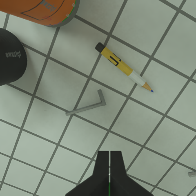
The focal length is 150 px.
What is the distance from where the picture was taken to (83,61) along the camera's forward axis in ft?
0.621

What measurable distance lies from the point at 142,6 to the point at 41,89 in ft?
0.526

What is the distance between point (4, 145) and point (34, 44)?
0.531 feet

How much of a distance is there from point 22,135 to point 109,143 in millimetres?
130

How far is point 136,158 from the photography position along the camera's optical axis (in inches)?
8.94

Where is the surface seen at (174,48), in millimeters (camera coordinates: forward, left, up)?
(174, -92, 59)

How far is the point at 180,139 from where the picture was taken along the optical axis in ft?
0.688

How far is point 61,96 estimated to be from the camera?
0.679ft

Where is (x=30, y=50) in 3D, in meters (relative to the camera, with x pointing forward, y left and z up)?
(0.192, 0.082, 0.059)

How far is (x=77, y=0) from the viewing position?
16.1cm

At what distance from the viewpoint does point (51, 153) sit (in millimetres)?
238

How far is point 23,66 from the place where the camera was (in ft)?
0.616

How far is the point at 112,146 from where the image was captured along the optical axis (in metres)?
0.224

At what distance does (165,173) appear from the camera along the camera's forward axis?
9.08 inches

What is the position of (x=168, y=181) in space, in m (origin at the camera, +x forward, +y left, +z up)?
(0.235, -0.114, -0.134)
